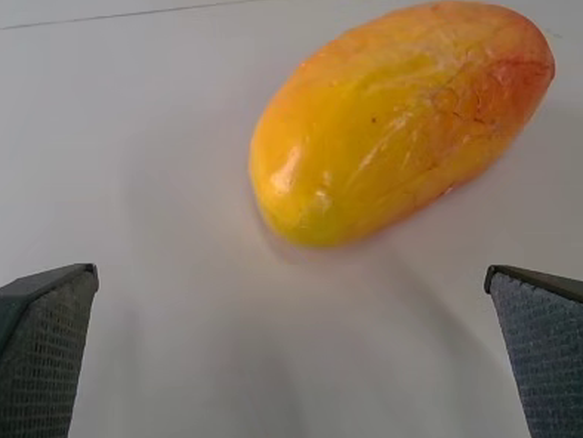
What's the range from the camera to the spot at 196,320 in cm? Digits only.
13.6
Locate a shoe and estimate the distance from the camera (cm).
No shoe in this image
Next, the distance between the spot at 429,364 and the mango located at 404,120. [cm] Digits only.
5.6
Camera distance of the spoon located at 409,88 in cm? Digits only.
Not in frame
At what distance from the camera does the spot at 434,102 appear in cm? Digits only.
14.2
